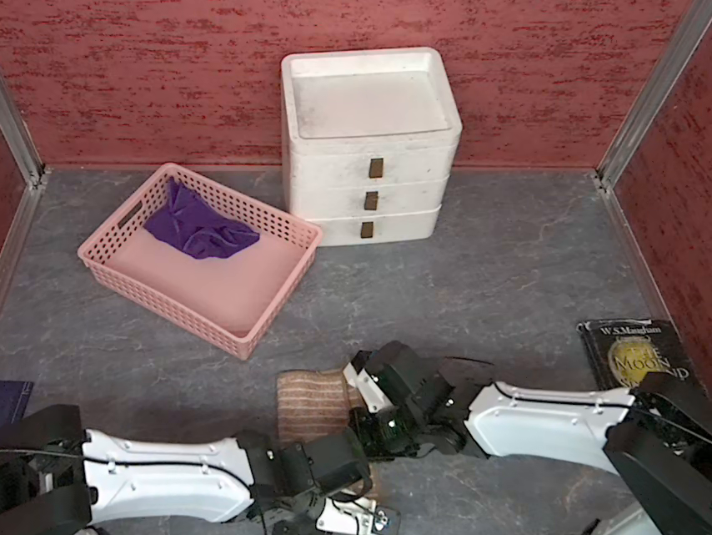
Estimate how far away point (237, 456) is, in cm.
58.2
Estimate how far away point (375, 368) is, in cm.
72.8
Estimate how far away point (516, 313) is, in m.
1.032
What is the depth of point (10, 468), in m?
0.478
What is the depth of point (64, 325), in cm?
100.6
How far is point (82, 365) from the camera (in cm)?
95.9
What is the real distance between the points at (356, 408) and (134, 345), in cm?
39.1
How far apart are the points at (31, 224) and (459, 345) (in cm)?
82.3
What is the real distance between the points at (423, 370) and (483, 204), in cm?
55.8
